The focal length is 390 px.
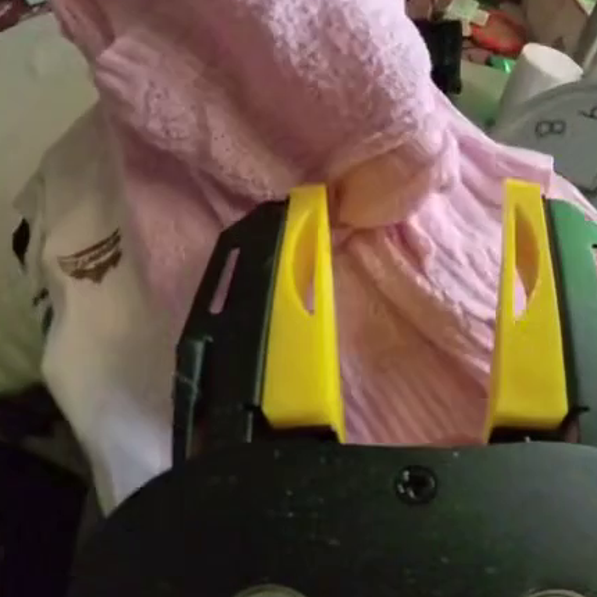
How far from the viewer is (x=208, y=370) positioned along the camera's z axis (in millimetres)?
81

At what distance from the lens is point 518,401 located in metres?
0.061

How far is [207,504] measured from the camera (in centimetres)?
5.7

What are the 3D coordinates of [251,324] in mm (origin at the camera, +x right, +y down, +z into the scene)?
(-10, 5, 84)

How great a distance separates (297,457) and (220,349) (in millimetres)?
31

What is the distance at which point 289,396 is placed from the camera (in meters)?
0.073

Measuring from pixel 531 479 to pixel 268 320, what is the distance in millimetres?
57

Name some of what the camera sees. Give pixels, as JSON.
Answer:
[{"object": "fuzzy pink knit sweater", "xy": [268, 64]}]

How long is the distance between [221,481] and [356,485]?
0.78 inches

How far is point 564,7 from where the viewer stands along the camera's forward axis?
0.840 metres

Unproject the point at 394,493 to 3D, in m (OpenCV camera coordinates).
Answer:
(0.012, 0.028, 0.052)

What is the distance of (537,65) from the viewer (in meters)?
0.518

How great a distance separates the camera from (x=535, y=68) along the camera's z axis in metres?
0.522

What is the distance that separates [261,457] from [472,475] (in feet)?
0.101

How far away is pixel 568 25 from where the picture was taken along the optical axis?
0.822m
